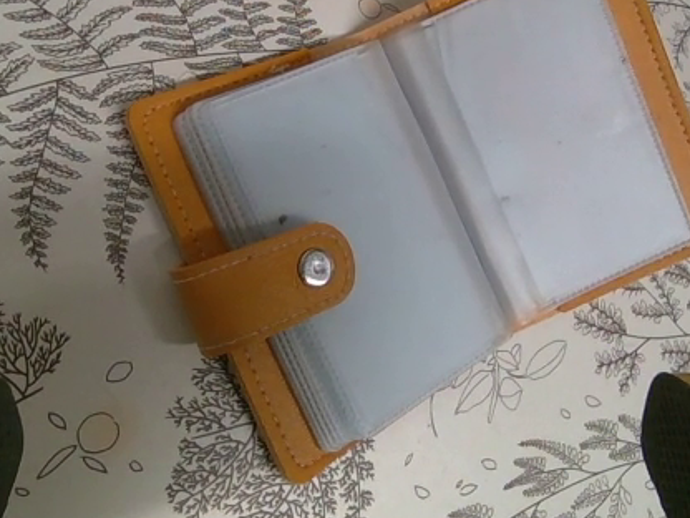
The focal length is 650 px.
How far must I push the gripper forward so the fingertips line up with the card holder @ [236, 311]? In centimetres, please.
5.0 centimetres
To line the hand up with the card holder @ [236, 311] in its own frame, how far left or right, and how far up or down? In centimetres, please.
2.1 centimetres left, 2.1 centimetres down
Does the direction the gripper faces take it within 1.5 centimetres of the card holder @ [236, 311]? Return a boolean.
false
